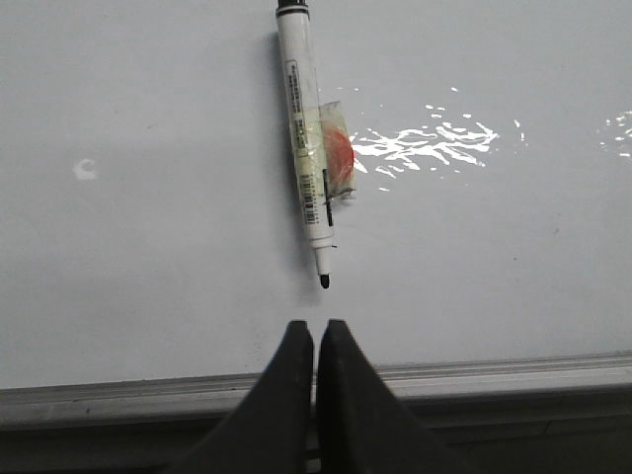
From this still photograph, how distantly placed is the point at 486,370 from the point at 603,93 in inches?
6.20

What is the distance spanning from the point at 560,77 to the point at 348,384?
0.224m

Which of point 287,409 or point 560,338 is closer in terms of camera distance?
point 287,409

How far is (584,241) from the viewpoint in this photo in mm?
261

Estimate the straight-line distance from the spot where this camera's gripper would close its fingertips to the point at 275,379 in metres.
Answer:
0.033

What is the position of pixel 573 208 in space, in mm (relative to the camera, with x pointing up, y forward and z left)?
(4, 258, -135)

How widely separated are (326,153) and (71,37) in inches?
5.29

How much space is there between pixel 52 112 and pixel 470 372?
25.5 cm

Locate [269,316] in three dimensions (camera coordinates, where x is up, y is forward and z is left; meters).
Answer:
(-0.053, 0.259, 0.025)

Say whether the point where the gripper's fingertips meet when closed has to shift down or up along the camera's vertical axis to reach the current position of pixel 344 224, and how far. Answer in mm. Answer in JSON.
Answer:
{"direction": "up", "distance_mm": 29}

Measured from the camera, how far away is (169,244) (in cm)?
25.1

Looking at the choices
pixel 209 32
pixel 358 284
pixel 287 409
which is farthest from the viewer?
pixel 358 284

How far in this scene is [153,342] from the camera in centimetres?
25.8

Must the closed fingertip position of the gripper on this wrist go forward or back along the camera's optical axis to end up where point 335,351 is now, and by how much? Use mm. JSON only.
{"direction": "back", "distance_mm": 20}

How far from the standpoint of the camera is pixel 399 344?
0.265 meters

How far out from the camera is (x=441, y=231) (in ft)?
0.841

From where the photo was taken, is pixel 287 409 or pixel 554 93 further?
pixel 554 93

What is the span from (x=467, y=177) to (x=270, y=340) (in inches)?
5.31

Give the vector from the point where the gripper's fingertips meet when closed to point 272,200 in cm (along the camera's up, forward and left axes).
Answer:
(4.1, 13.4, 2.3)

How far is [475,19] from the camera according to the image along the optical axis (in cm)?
24.2

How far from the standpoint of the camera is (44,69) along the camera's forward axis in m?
0.237

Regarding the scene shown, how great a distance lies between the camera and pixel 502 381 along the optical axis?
26.8cm

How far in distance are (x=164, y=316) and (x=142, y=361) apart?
28 mm

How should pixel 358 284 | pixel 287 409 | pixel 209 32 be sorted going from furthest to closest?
pixel 358 284
pixel 209 32
pixel 287 409

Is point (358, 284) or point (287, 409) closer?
point (287, 409)

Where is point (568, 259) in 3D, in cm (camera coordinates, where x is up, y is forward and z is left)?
(-2.2, 26.2, -13.4)

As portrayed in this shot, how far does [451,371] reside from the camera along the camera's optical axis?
269 mm
